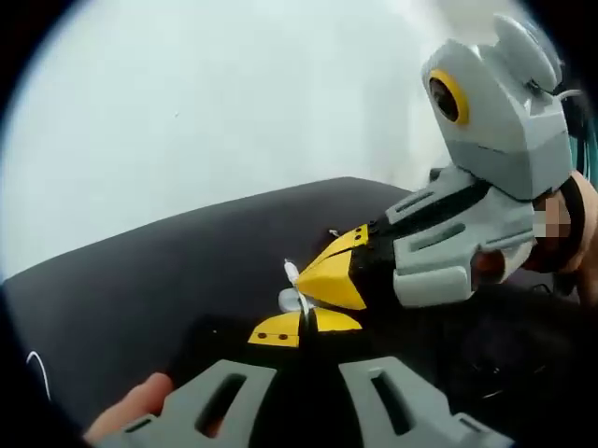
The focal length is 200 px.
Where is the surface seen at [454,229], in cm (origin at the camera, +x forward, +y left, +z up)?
(6.4, -6.3, -0.2)

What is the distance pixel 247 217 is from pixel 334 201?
14.2cm

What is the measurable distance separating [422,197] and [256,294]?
0.422 feet

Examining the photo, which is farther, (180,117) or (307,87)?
(307,87)

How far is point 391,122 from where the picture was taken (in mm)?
529

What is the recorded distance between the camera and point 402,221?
98mm

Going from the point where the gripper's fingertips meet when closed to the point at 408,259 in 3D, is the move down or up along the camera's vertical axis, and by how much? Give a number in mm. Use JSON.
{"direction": "up", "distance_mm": 37}

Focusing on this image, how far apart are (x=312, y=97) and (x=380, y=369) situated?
430mm

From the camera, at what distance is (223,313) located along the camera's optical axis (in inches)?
4.60

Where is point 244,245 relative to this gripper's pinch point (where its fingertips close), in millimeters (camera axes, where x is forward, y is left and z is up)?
(70, 57, 29)

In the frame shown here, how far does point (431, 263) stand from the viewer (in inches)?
2.40

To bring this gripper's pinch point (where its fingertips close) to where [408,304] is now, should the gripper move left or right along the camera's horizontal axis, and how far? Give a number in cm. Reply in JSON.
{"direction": "right", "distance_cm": 4.6}

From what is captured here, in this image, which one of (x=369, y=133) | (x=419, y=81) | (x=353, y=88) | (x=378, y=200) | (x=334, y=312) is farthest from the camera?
(x=419, y=81)

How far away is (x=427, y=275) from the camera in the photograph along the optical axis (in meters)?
0.061

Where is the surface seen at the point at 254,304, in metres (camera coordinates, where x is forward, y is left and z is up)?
(0.126, 0.034, -0.055)

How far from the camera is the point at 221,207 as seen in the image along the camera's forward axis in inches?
11.62

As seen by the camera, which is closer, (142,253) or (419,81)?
(142,253)

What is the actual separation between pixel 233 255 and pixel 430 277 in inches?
6.48

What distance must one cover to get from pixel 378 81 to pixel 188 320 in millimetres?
659

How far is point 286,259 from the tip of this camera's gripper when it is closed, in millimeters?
56

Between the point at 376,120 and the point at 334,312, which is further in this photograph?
the point at 376,120

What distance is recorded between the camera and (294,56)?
0.285 m

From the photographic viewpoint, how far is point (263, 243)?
7.88 inches

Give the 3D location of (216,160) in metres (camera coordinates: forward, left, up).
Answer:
(0.288, 0.141, 0.105)

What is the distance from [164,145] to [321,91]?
0.324 m

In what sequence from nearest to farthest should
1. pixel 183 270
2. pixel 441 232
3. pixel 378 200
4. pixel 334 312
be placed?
pixel 441 232 < pixel 334 312 < pixel 183 270 < pixel 378 200

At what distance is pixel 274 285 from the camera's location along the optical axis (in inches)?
5.72
